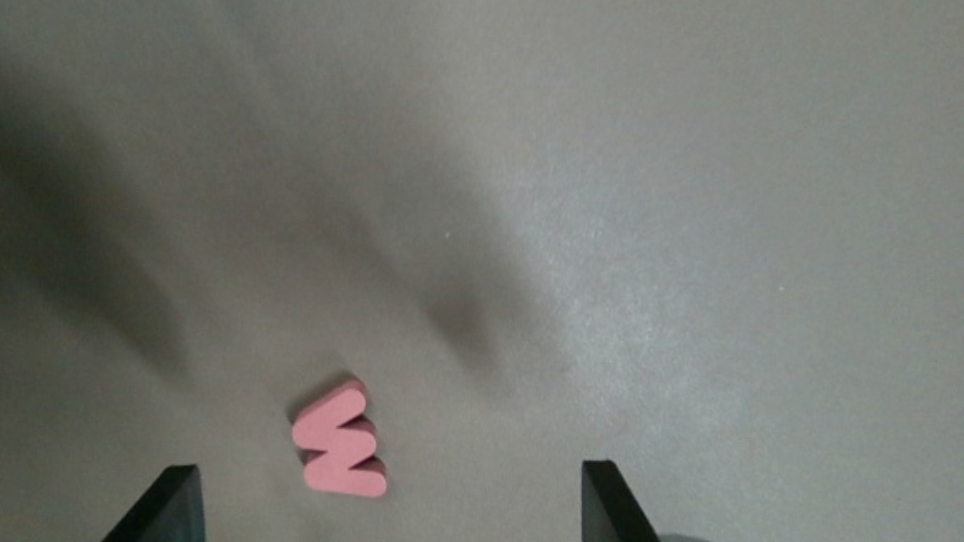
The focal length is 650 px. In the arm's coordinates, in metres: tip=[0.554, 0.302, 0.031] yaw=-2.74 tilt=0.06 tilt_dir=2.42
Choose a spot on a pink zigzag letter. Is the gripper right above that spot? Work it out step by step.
Pink zigzag letter: at (334, 429)
Going straight down, the gripper lands at: (396, 411)
Gap right in the image ≈ -0.018 m
Gap up in the image ≈ -0.002 m
Image right, in the arm's axes = (cos(yaw), sin(yaw)) = (cos(-2.74), sin(-2.74)) = (-0.920, -0.391)
Image up, in the arm's axes = (-sin(yaw), cos(yaw)) = (0.391, -0.920)
Move = gap right · image right + gap up · image up = -0.018 · (-0.920, -0.391) + (-0.002) · (0.391, -0.920) = (0.016, 0.009) m
Target = tip + move = (0.554, 0.302) + (0.016, 0.009) = (0.570, 0.311) m
Length of the move = √(0.016² + 0.009²) = 0.018 m
Lined up (within 0.02 m)? 0.018 < 0.02, so yes
